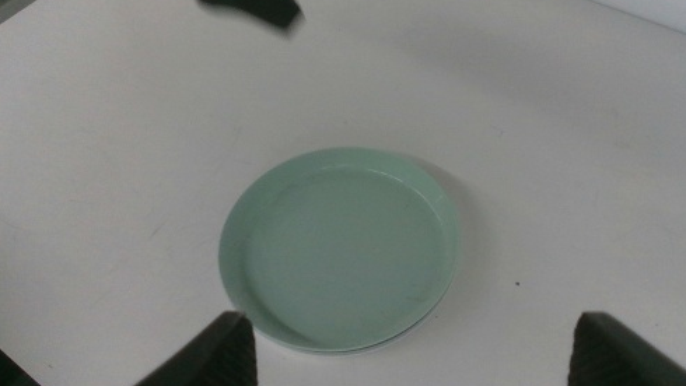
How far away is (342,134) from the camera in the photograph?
0.58 meters

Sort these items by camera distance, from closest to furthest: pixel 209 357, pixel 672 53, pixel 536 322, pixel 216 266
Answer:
pixel 209 357, pixel 536 322, pixel 216 266, pixel 672 53

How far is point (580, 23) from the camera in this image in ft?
2.06

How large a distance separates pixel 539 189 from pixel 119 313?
349mm

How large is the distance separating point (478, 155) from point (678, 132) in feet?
0.57

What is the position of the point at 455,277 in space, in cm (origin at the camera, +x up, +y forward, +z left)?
(-6.5, 48.1, -8.6)

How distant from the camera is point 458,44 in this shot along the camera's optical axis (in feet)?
2.07

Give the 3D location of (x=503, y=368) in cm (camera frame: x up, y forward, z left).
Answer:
(-12.2, 43.6, -11.1)

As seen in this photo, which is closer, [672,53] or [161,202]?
[161,202]

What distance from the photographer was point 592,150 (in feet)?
1.76

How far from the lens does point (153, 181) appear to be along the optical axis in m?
0.57

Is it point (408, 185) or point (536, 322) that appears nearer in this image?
point (536, 322)

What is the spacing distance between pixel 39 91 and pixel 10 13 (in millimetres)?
188

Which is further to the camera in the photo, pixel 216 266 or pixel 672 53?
pixel 672 53

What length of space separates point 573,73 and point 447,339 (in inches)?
11.61

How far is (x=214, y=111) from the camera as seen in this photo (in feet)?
2.02

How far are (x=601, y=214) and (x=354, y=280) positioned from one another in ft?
0.67

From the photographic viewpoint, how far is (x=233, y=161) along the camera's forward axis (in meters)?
0.58

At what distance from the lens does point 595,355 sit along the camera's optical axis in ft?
0.34

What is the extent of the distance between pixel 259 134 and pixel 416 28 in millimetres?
202

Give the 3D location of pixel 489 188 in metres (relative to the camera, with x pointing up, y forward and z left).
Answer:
(0.004, 0.527, -0.123)

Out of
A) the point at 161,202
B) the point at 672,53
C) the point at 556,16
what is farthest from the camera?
the point at 556,16

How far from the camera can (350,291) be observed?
48.0 cm
